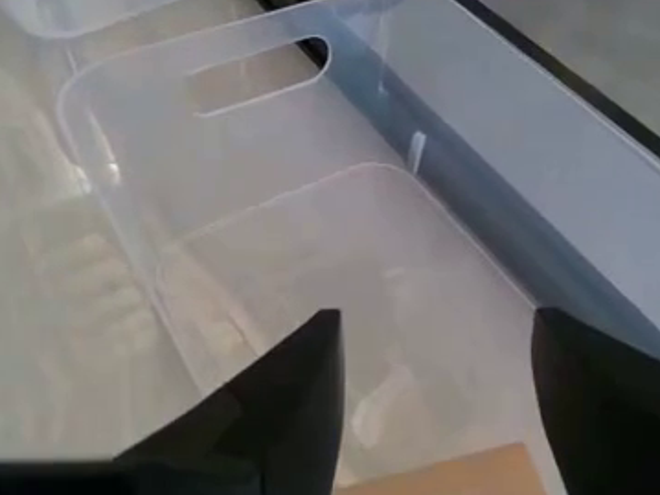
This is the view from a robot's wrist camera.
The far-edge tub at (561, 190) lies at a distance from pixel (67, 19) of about 10.4 inches.
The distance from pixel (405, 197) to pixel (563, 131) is 3.1 inches.
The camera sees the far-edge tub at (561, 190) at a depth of 8.5 inches.
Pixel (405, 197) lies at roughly 10.3 inches from the camera.
